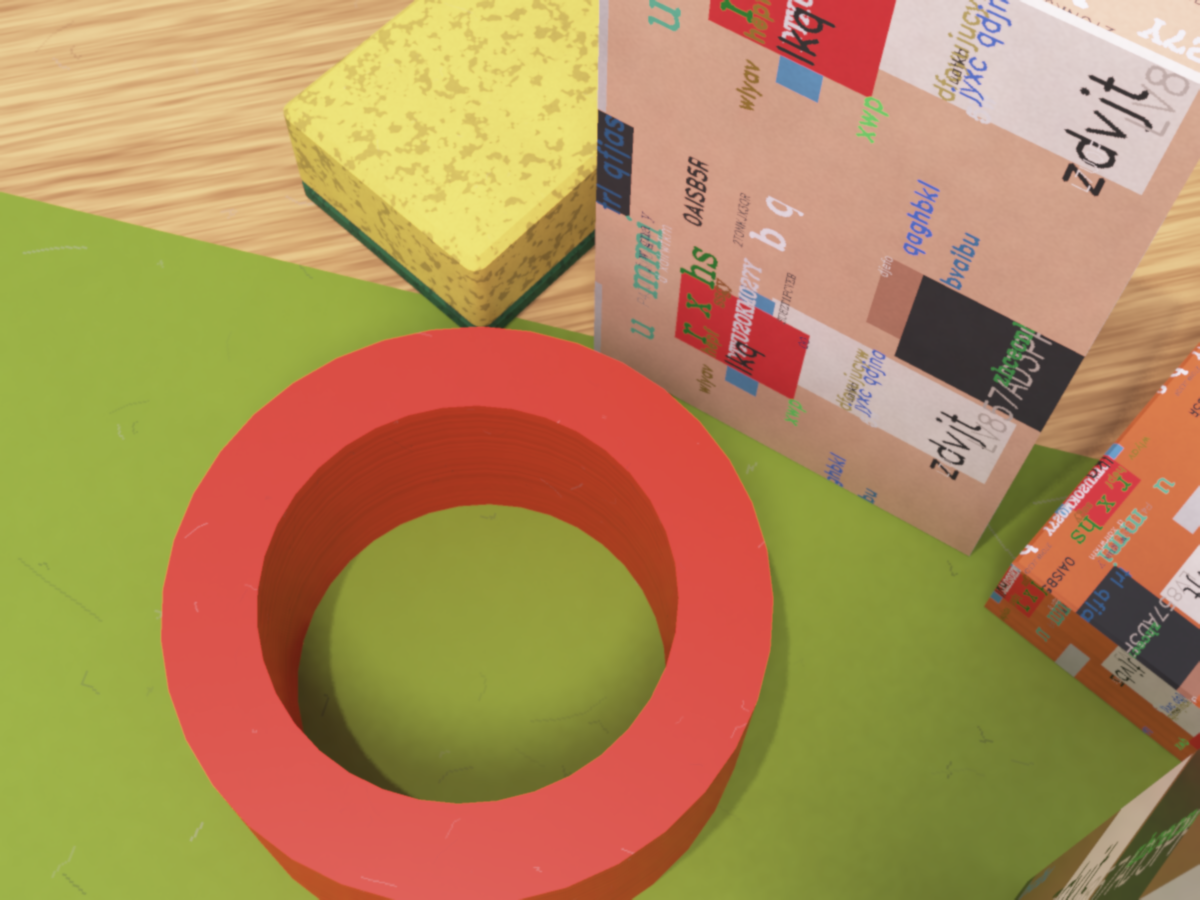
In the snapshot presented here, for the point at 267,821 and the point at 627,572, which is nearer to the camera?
the point at 267,821

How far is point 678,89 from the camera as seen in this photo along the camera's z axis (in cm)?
27.6

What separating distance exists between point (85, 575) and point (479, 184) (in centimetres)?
11.7

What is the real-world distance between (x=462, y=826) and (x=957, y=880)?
0.347 feet

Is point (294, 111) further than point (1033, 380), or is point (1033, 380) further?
point (294, 111)

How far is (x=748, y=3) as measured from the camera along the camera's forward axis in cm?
24.9

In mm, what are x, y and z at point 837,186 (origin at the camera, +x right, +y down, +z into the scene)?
(39, -43, 274)

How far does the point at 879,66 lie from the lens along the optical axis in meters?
0.244

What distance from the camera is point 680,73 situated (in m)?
0.272

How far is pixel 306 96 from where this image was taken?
0.364 m

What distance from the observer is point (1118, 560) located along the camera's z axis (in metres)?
0.328

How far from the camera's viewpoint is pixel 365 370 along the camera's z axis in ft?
1.051

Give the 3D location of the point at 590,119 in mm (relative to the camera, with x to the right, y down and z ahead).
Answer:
(-2, -72, 363)

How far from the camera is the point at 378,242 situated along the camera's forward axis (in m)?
0.378

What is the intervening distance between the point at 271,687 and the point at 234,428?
0.091 metres

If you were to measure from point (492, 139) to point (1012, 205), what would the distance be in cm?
14.0

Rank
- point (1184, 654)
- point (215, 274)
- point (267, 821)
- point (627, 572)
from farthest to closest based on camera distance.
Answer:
point (215, 274) > point (627, 572) > point (1184, 654) > point (267, 821)
